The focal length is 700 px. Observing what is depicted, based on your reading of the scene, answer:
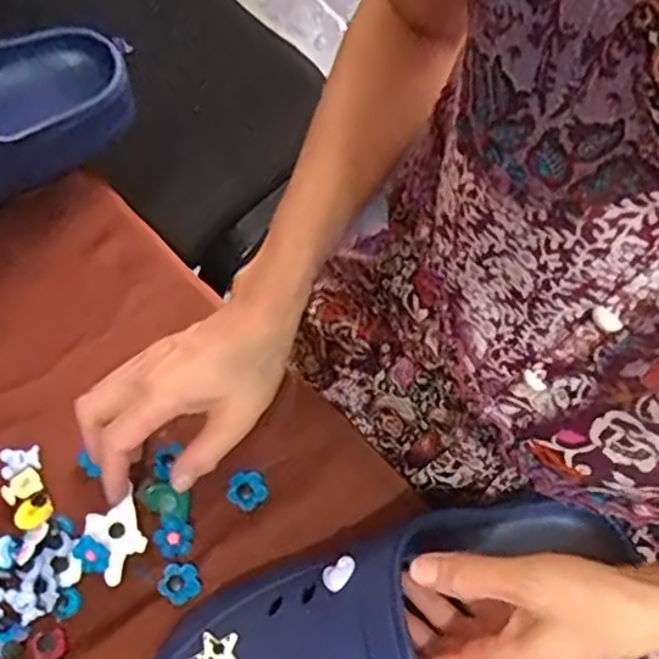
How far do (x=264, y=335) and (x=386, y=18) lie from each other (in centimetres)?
20.3

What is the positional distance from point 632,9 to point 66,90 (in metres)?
0.429

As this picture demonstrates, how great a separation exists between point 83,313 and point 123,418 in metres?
0.144

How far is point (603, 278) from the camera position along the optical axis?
0.885 ft

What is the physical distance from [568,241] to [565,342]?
0.051 meters

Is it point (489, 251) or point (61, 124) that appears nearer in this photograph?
point (489, 251)

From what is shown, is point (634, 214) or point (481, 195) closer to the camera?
point (634, 214)

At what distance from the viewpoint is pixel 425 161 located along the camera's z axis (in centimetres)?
49.2

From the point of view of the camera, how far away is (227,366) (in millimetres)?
391

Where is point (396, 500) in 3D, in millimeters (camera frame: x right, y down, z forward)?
(44, 112, 441)

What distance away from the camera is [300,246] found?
1.381 ft

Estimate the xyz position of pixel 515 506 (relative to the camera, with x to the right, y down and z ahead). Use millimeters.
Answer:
(111, 106, 399)

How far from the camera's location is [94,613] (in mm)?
410

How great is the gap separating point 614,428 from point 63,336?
1.218 ft

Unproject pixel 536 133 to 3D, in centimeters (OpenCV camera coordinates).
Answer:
(7.3, -6.6, 26.3)

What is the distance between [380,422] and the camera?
0.517 meters

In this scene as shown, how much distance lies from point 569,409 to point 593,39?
0.147 metres

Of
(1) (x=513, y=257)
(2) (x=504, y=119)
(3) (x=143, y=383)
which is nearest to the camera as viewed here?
(2) (x=504, y=119)

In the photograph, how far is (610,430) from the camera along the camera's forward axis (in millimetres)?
293

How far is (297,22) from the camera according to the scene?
1572 mm

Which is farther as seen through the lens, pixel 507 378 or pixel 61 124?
pixel 61 124

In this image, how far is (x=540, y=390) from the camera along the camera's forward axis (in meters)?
0.321

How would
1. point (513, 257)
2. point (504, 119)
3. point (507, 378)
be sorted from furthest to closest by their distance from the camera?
point (507, 378) > point (513, 257) > point (504, 119)
